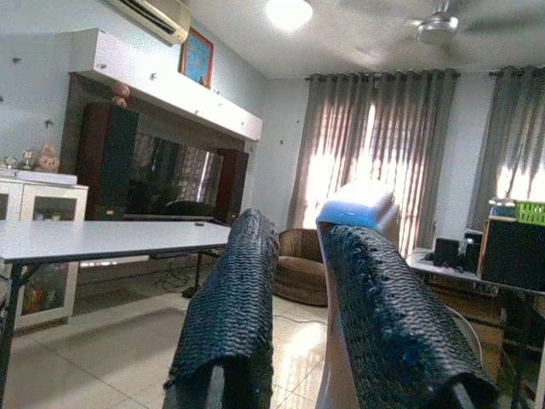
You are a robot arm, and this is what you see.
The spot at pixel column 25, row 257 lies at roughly ninety-five centimetres from the camera.
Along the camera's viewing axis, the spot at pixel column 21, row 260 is ninety-four centimetres out.
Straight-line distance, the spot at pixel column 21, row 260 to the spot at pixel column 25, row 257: one centimetre.
